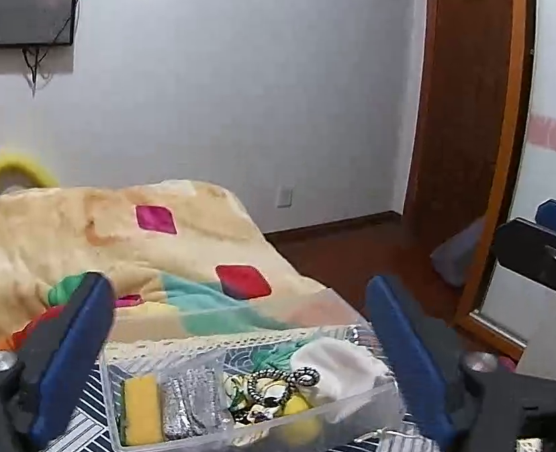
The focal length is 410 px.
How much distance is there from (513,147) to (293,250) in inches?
48.19

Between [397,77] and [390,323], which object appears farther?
[397,77]

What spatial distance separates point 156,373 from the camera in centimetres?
39.8

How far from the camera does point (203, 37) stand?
1550mm

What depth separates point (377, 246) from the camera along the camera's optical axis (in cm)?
228.5

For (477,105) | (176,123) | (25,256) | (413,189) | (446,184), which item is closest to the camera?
(25,256)

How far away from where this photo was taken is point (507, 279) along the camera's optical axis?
133.7 centimetres

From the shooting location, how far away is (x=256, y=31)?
1666mm

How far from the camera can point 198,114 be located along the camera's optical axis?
1674mm

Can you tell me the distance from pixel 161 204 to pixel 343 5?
1.532 m

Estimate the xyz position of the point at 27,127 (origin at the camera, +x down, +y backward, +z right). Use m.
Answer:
(-0.344, -1.305, -0.934)

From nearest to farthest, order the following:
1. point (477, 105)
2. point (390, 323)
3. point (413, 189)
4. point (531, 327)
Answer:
1. point (390, 323)
2. point (531, 327)
3. point (477, 105)
4. point (413, 189)

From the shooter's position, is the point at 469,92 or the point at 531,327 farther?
the point at 469,92

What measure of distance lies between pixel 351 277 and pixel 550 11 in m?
1.411

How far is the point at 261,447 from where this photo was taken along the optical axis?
284mm

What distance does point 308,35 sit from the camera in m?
1.814

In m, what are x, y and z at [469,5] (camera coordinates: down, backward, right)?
(-1.134, -1.813, 1.062)

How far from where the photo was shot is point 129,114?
1.513 m

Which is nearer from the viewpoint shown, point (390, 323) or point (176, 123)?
point (390, 323)

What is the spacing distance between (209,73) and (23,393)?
1710 mm

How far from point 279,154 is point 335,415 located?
174.6 centimetres

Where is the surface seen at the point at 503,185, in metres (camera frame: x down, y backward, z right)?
(-0.114, -1.265, 0.779)

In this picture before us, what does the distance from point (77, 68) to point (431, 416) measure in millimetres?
1596
